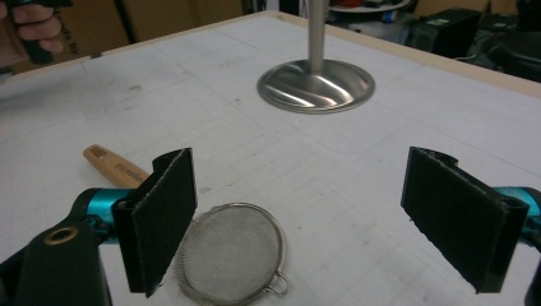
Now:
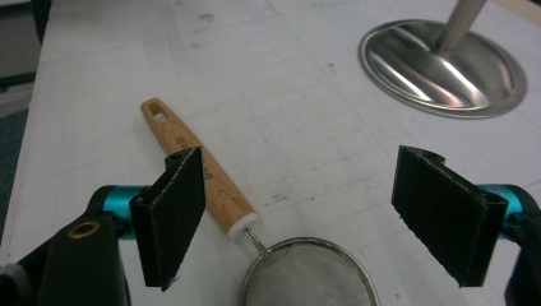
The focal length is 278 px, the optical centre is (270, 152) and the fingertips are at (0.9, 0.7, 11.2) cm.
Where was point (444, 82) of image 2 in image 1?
[323, 91]
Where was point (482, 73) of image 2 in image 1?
[345, 81]
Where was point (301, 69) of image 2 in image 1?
[215, 107]
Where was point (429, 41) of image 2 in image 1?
[303, 68]
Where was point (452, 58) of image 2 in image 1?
[323, 75]
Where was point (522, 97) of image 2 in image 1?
[373, 90]
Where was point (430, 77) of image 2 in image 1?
[310, 90]
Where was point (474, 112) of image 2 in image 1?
[343, 107]
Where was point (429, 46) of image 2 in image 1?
[304, 70]
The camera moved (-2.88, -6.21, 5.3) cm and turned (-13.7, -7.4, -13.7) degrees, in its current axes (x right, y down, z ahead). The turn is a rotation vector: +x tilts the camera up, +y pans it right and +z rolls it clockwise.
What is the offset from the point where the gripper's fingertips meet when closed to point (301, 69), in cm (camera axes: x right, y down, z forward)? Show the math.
Same point in image 1: (215, 107)
Lens distortion: small
Without the rotation = (215, 107) rotated by (13.7, 7.4, 13.7) degrees = (270, 28)
Parallax in y = 28 − 69 = -41 px
Pixels from centre = 28 − 152 = -124 px
Depth = (focal length × move down − pixels from centre × move ahead) / parallax = (278 × (-6.21) − (-124) × 5.3) / (-41) = (-1726.38 − (-657.2)) / (-41) = -1069.18 / (-41) = 26.1 cm
Right of the camera = (x − centre x) × depth / focal length = (301 − 270) × 26.1 / 278 = 2.9 cm
Down from the camera = (y − centre y) × depth / focal length = (69 − 152) × 26.1 / 278 = -7.8 cm
Offset = (right, down, depth) − fingertips = (2.9, -7.8, 26.1) − (0.9, 0.7, 11.2) = (2.0, -8.5, 14.9) cm
Between the fingers? no
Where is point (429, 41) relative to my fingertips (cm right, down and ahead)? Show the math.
Same point in image 1: (303, 68)
Lens distortion: small
Without the rotation = (303, 68) rotated by (13.7, 7.4, 13.7) degrees = (376, 2)
Parallax in x = 376 − 429 = -53 px
Pixels from centre = 376 − 270 = 106 px
Depth = (focal length × move right − pixels from centre × move ahead) / parallax = (278 × (-2.88) − 106 × 5.3) / (-53) = (-800.64 − 561.8) / (-53) = -1362.44 / (-53) = 25.7 cm
Right of the camera ≈ 14.9 cm
Down from the camera ≈ -10.4 cm
Offset = (right, down, depth) − fingertips = (14.9, -10.4, 25.7) − (0.9, 0.7, 11.2) = (14.0, -11.1, 14.5) cm
Between the fingers? no
